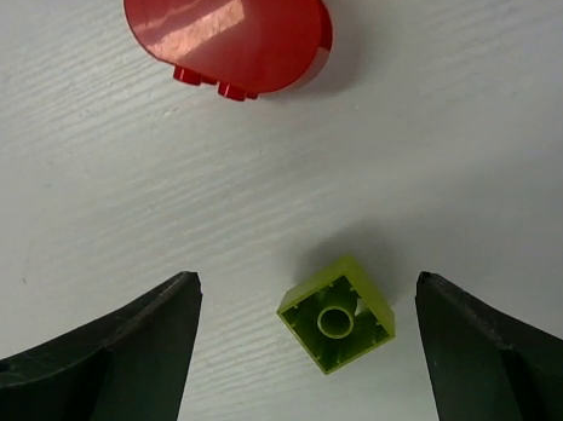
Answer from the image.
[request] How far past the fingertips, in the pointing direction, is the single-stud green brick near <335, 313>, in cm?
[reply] 1.1 centimeters.
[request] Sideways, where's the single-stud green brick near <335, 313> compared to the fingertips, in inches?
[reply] Probably 0.5 inches to the right.
